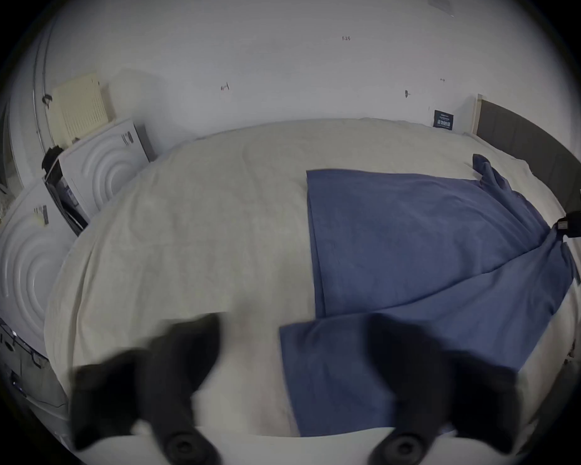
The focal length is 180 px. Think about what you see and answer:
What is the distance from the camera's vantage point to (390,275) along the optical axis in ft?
0.519

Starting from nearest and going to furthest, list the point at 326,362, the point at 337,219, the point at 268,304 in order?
the point at 326,362
the point at 268,304
the point at 337,219

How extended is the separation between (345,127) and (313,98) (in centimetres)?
35.0

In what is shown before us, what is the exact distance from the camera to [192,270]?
0.632 ft

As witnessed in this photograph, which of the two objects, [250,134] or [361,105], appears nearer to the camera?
[250,134]

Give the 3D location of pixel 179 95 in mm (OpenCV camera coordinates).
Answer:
(-640, -792, 689)

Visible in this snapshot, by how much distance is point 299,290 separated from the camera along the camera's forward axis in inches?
6.41

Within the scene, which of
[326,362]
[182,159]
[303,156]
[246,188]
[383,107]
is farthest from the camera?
[383,107]

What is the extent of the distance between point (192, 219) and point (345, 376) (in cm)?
28.8

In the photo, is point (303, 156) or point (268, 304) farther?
point (303, 156)

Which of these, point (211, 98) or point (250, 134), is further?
point (211, 98)

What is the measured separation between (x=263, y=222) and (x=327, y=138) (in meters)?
0.386

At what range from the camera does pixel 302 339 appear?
0.425 feet

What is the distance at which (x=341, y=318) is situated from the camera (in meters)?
0.136

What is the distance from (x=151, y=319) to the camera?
0.148m

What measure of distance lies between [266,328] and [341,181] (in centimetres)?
23.8

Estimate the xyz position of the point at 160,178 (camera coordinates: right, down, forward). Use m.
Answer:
(-0.418, -0.175, 0.456)

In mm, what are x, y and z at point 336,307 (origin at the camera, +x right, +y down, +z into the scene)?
(41, 66, 145)

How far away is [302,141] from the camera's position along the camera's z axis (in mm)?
467

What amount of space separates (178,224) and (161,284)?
0.114 metres

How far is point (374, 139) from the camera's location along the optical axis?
442mm

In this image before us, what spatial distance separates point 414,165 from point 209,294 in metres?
0.438

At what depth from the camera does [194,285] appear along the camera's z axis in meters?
0.178
